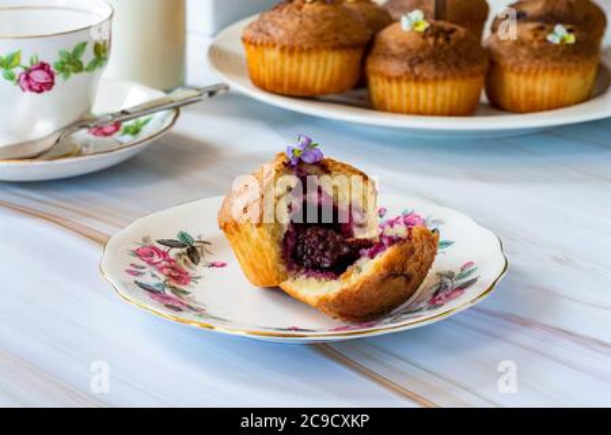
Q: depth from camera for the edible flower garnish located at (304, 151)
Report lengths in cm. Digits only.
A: 67.8
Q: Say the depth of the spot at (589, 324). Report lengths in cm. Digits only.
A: 67.6
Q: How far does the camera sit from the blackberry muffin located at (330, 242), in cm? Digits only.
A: 66.3
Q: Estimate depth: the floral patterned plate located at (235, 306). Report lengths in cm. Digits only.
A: 67.3
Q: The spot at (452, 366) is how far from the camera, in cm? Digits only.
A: 64.1
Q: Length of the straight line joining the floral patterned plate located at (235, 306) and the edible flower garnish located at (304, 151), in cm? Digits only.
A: 6.9
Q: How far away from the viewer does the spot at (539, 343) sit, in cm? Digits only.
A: 65.9
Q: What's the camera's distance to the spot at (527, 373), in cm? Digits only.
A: 63.8
